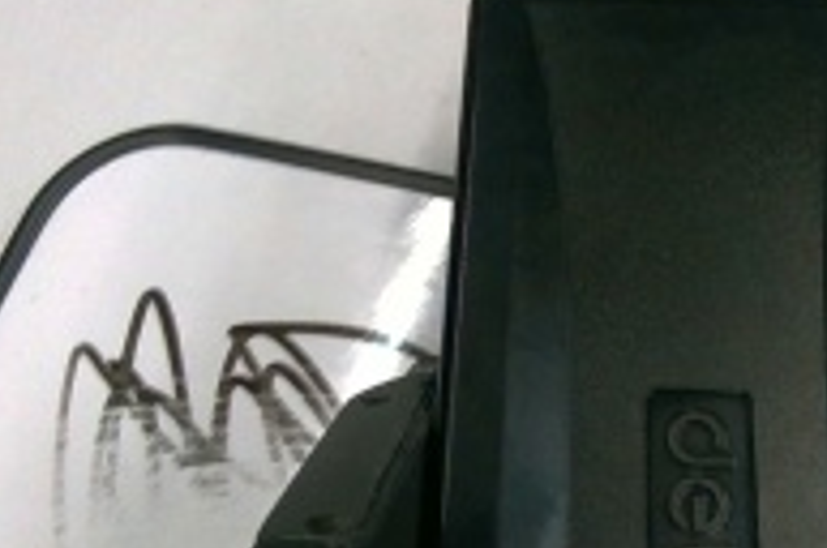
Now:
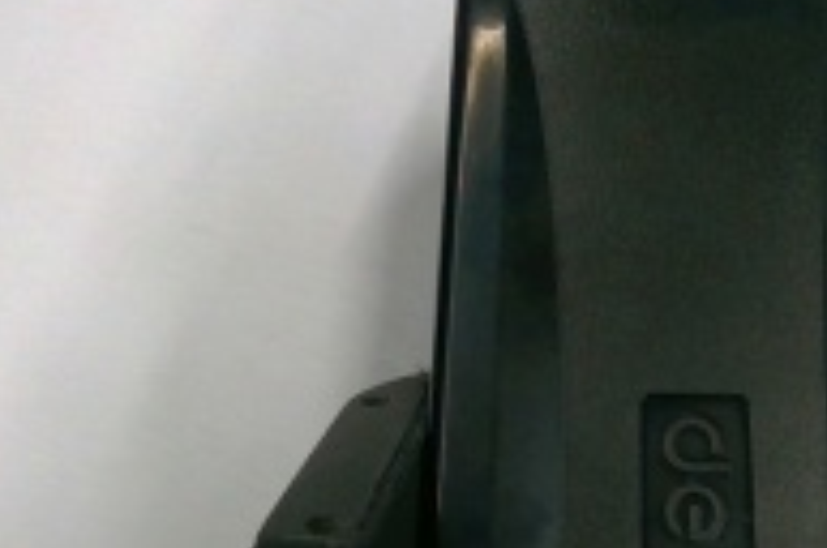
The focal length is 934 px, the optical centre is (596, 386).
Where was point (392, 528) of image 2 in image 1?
on the gripper
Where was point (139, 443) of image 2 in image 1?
out of view
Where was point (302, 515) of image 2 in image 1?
on the gripper
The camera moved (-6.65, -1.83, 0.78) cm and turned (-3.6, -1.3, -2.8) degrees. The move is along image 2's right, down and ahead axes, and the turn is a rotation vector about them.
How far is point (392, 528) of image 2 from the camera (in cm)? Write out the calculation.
Same point in image 1: it moves with the camera, so can't triangulate
Estimated depth: about 7.2 cm
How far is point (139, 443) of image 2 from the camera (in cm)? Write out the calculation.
Same point in image 1: out of view, so can't triangulate
Estimated depth: about 12.5 cm
